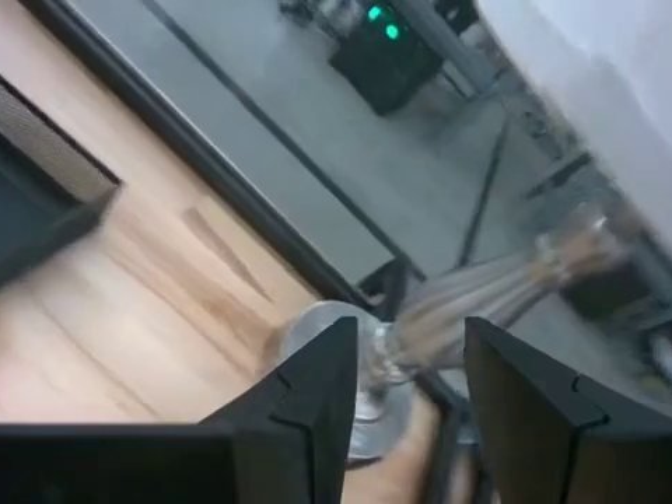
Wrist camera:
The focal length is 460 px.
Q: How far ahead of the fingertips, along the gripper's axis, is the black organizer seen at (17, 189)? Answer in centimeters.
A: Estimated 19.0cm.
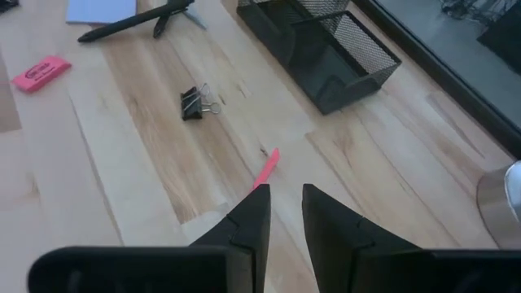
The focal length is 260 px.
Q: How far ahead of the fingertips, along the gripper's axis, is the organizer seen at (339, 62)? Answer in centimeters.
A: Estimated 29.0cm.
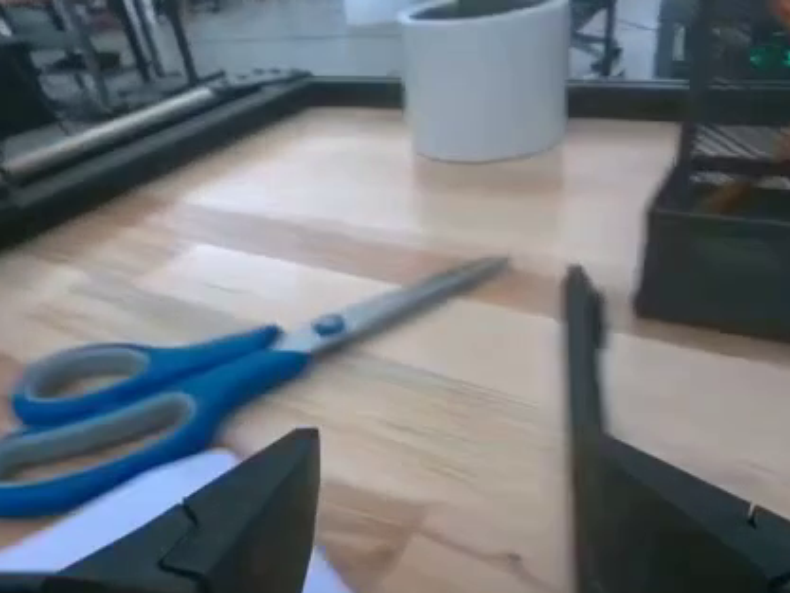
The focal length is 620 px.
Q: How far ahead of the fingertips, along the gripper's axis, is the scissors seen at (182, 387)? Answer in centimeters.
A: Estimated 7.9cm.
